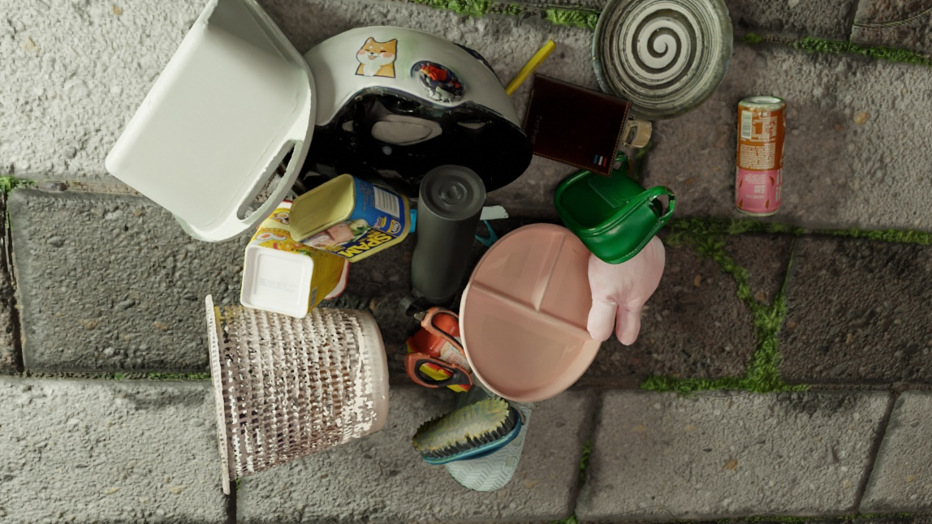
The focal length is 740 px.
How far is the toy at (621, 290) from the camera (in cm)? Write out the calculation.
Edges: (656, 236), (593, 338)
Physical size parallel to the image plane ≈ 15.7 cm
Size in the image = sqrt((656 - 593)^2 + (338 - 236)^2) = 120 px
Depth = focal length * physical size / size in the image = 740 * 15.7 / 120 = 96.8 cm
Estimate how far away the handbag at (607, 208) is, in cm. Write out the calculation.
Edges: (565, 179), (644, 248)
Physical size parallel to the image plane ≈ 12.9 cm
Size in the image = sqrt((644 - 565)^2 + (248 - 179)^2) = 105 px
Depth = focal length * physical size / size in the image = 740 * 12.9 / 105 = 90.9 cm
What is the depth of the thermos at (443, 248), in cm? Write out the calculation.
Edges: (457, 165), (436, 304)
Physical size parallel to the image plane ≈ 16.0 cm
Size in the image = sqrt((457 - 436)^2 + (304 - 165)^2) = 141 px
Depth = focal length * physical size / size in the image = 740 * 16.0 / 141 = 84.0 cm
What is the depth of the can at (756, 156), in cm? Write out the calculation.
Edges: (762, 95), (758, 216)
Physical size parallel to the image plane ≈ 15.6 cm
Size in the image = sqrt((762 - 758)^2 + (216 - 95)^2) = 121 px
Depth = focal length * physical size / size in the image = 740 * 15.6 / 121 = 95.4 cm
